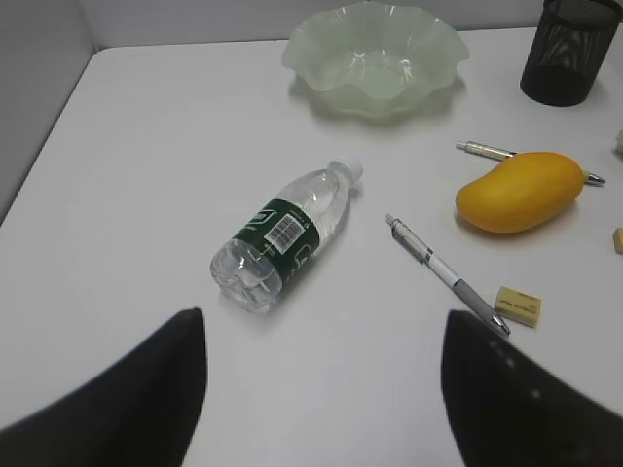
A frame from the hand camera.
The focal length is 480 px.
What's the depth to the plate seen at [375, 58]? (in cm) Number only.
64.7
How far does the camera sit from the spot at [140, 161]? (in cm) Number only.
53.1
Give me the depth of the spot at [115, 305]. (in cm) Number only.
40.7
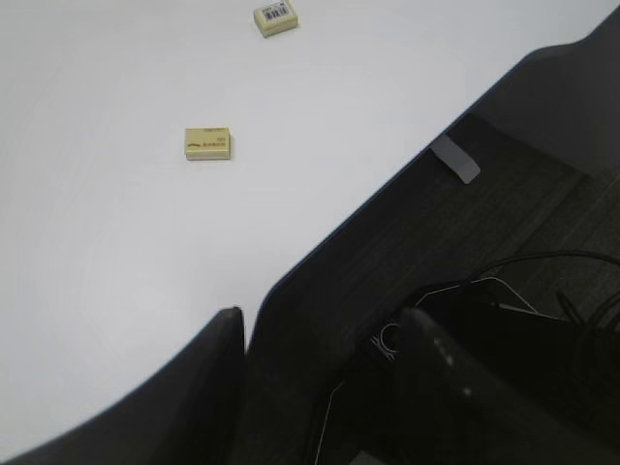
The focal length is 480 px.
What's the depth to the spot at [497, 76]? (in cm) Number only.
40.0
How far does the camera sit from the spot at [569, 67]? (in cm) Number only.
89.1
Give me the depth of the spot at [56, 444]. (in cm) Number only.
6.5
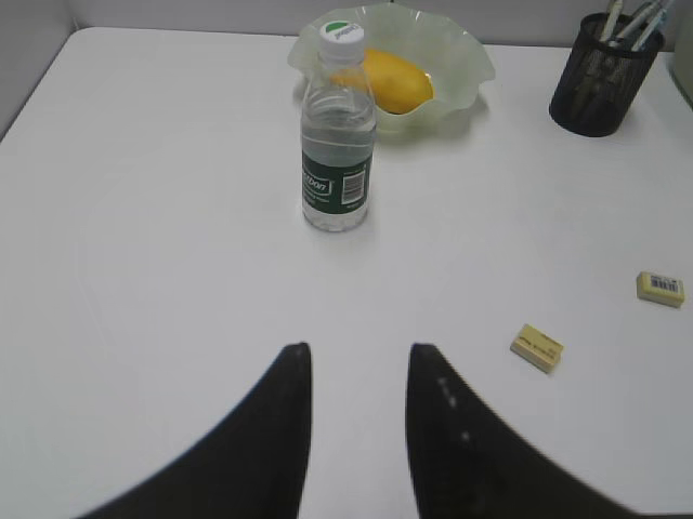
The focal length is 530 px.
What's the depth to the pen holder seen at [600, 78]? (in cm) Number only.
54.3
How far does the camera sit from the mango seen at [395, 78]? (in cm) Number only.
55.4
Give me the depth of the plate seen at [468, 65]. (in cm) Number only.
60.7
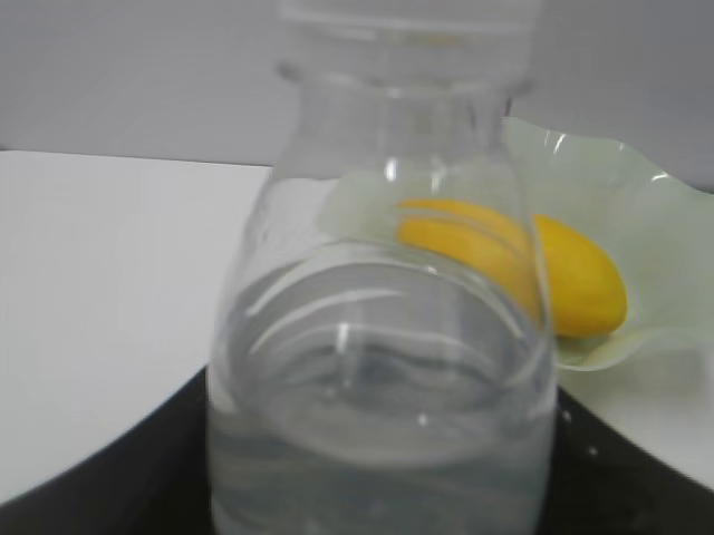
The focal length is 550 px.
What's the depth to the plate seen at [657, 235]? (in cm) Number only.
31.9
How far does the camera sit from the mango seen at [569, 274]? (in cm) Number only.
26.4
Give me the depth of the spot at [201, 496]. (in cm) Number only.
9.1
